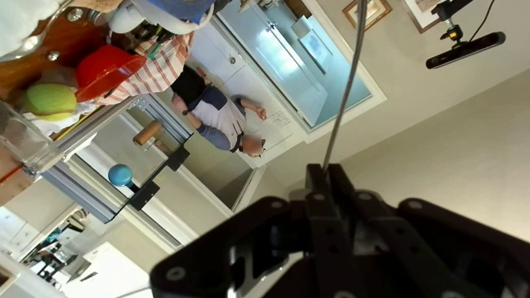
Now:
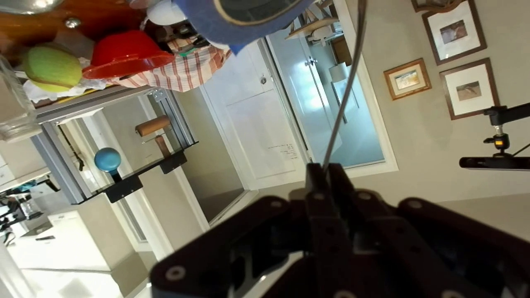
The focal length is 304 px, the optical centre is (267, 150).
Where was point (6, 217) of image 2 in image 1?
[45, 270]
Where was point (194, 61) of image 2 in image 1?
[163, 58]
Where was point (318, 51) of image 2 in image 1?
[274, 13]
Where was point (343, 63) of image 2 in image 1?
[302, 16]
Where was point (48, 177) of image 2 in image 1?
[68, 222]
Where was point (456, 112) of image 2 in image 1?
[423, 25]
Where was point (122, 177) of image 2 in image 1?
[139, 186]
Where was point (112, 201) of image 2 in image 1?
[138, 209]
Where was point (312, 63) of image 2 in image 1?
[273, 27]
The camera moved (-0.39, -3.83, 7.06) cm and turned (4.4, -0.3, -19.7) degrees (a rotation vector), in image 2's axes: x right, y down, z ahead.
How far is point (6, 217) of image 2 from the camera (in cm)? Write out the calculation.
Same point in image 1: (45, 270)
Lens distortion: small
With the camera's turn undone = (45, 270) rotated by (-4.4, 0.3, 19.7) degrees = (10, 212)
Parallax in y = 212 − 217 = -5 px, too small to triangulate
Depth ≈ 346.6 cm
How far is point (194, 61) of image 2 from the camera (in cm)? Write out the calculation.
Same point in image 1: (163, 58)
Lens distortion: small
With the camera's turn undone = (163, 58) rotated by (-4.4, 0.3, 19.7) degrees = (199, 54)
Parallax in y = 54 − 61 = -7 px, too small to triangulate
Depth ≈ 74.8 cm
